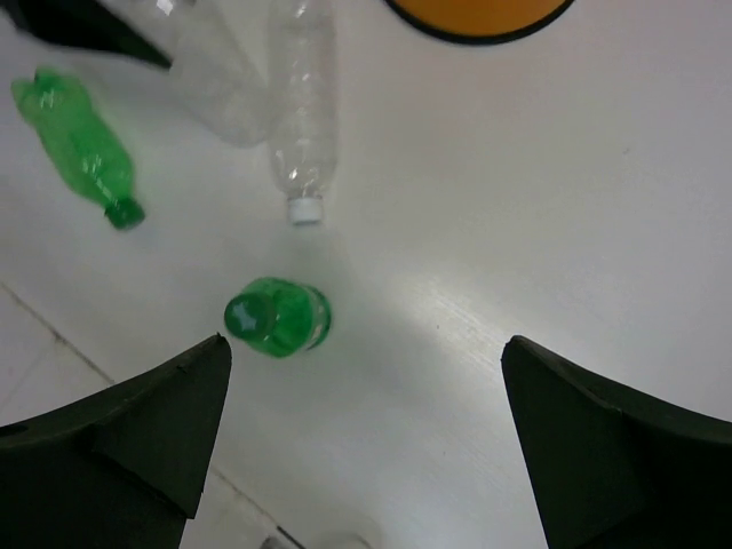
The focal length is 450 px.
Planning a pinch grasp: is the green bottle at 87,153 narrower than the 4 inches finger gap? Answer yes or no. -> yes
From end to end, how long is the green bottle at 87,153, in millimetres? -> 163
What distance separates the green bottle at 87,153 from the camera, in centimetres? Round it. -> 42
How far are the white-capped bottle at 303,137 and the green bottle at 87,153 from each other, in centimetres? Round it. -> 20
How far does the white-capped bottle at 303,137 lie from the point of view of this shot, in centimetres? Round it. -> 44
